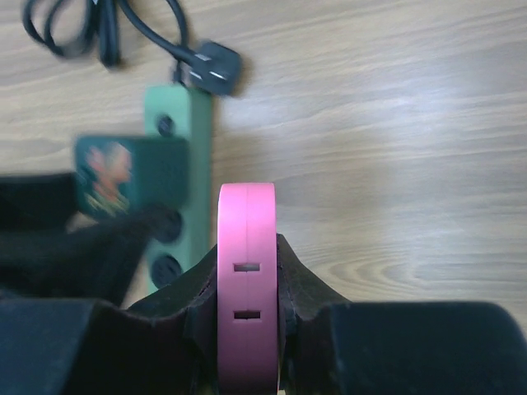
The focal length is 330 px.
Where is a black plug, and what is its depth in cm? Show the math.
Position in the image: (216, 65)
Edge pixels: (206, 91), (226, 46)
Apparent size = √((226 - 206)² + (91 - 46)²) = 49 px
Real size ≈ 3.5 cm
Depth = focal length · real size / apparent size = 330 · 3.5 / 49 = 23.6 cm
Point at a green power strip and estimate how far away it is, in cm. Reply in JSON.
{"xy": [178, 110], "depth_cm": 24.6}
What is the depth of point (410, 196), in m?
0.241
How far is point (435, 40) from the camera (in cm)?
21.8
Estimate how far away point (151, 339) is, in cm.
4.7
